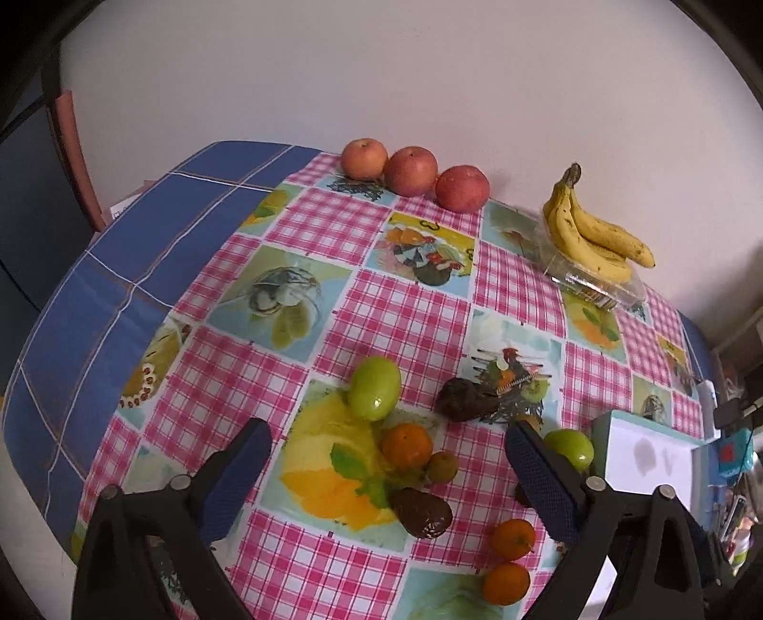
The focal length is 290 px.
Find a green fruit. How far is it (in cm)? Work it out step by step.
Pixel: (375, 384)
Edges: (364, 419), (385, 357)
Span in the image = √((385 - 364)² + (419 - 357)²) = 65 px
True span ≈ 4.9 cm
Depth = focal length × true span / span in the image = 290 × 4.9 / 65 = 21.9 cm
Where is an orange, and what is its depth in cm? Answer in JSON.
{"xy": [406, 444], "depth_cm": 19.9}
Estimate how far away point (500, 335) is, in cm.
28.9
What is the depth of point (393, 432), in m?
0.207
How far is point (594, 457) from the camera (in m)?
0.224
